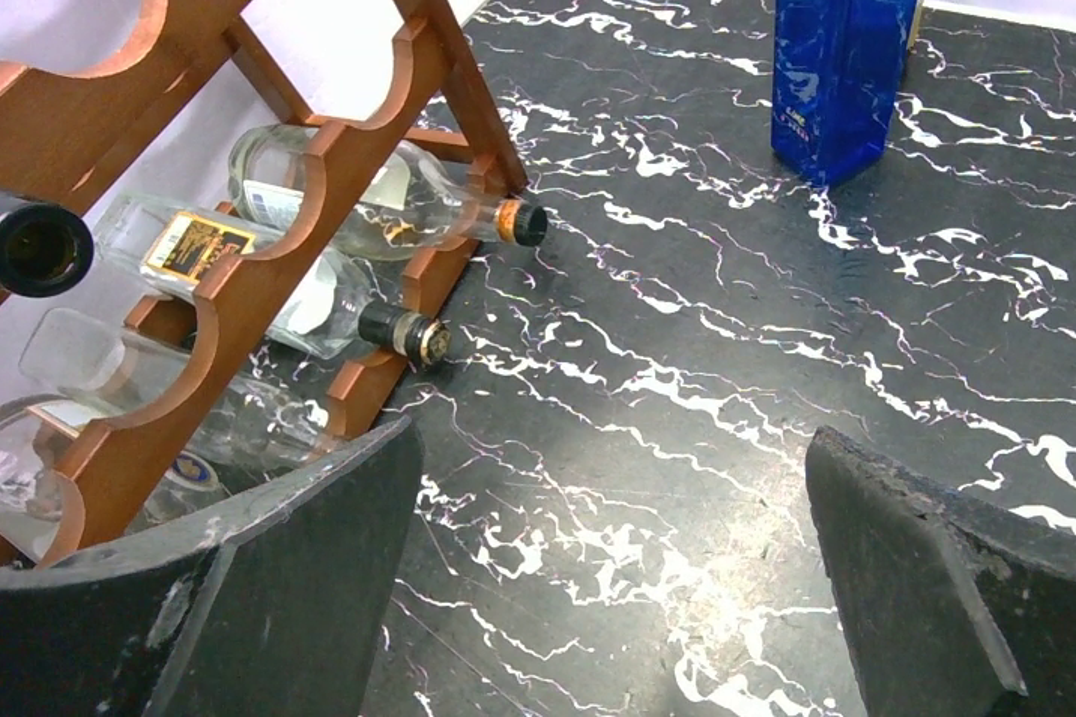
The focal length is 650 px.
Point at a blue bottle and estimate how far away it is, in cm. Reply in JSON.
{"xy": [840, 36], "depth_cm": 37.6}
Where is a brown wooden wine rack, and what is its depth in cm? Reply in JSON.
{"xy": [80, 119], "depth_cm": 24.5}
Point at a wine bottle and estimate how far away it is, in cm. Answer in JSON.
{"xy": [417, 206], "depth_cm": 50.5}
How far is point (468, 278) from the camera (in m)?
0.48
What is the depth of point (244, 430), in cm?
40.8
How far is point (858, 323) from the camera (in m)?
0.40
